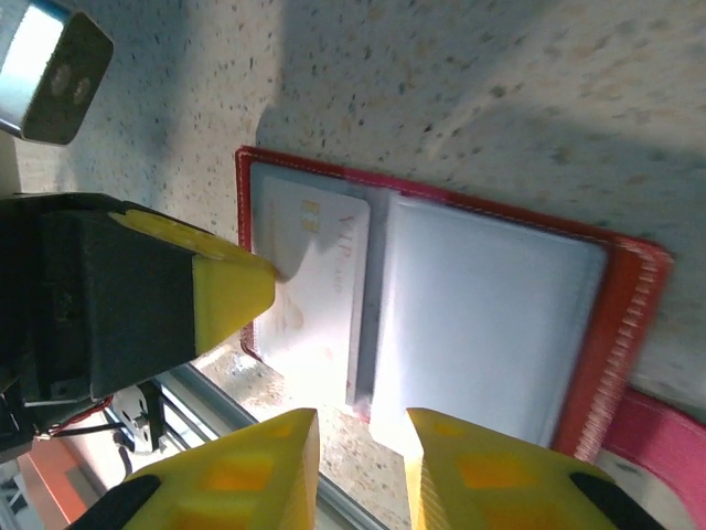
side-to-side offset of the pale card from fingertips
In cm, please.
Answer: left by 1.4 cm
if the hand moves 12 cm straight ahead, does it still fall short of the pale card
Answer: no
